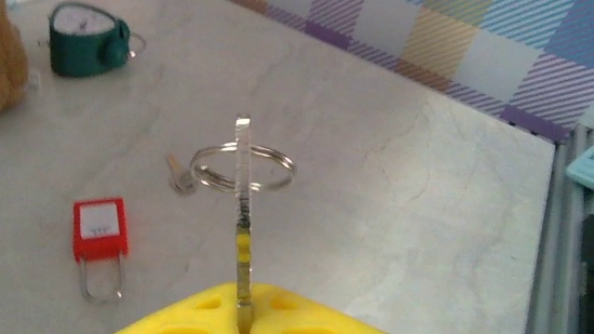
1. How much is the width of the white paper-like label located at (98, 218)? Give it in m.
0.028
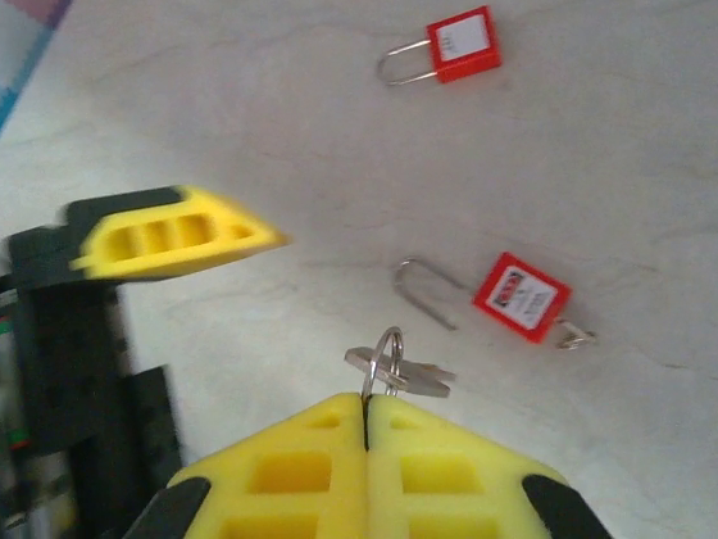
2. How much is the width of the label located at (463, 37)? Give it in m.
0.032
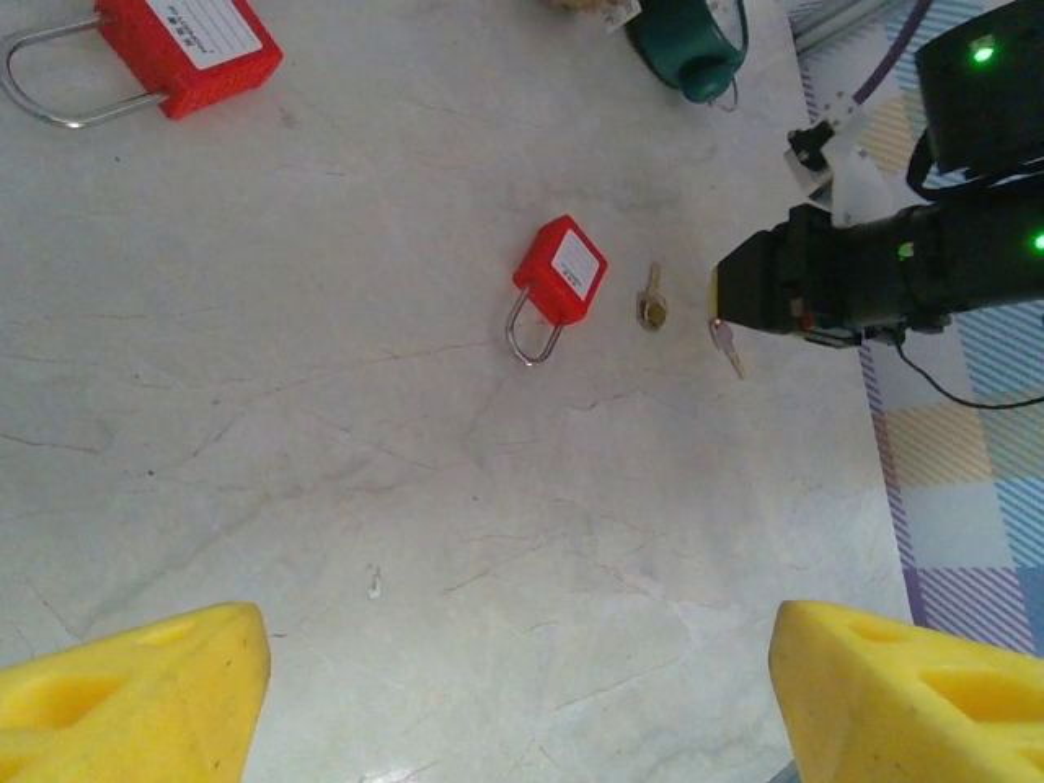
3. How much is the width of the small red padlock located at (560, 273)? Give it in m.
0.041
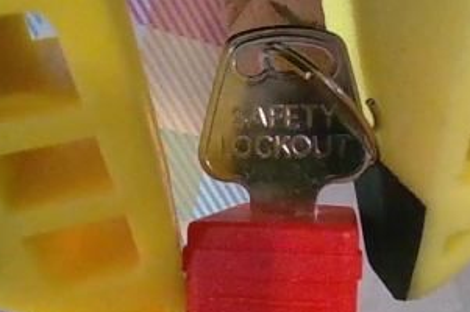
4. How much is the width of the small key located at (286, 133)? Give it in m.
0.019
